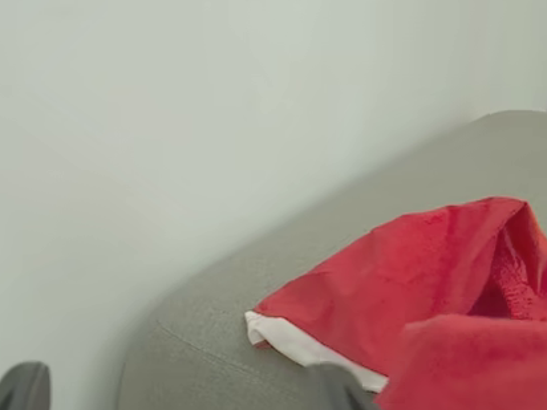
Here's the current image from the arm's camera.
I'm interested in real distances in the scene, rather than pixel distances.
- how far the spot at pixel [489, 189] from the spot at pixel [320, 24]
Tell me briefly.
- Looks like 32.6 cm.
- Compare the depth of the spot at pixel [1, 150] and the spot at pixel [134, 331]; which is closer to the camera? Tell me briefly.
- The spot at pixel [1, 150], by the look of it.
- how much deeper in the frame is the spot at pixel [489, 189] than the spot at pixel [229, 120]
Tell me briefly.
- Around 19.0 cm, I think.
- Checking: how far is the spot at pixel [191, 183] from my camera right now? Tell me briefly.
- Around 74.1 cm.
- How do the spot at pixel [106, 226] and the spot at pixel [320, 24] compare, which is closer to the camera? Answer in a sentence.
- I'd say the spot at pixel [106, 226].
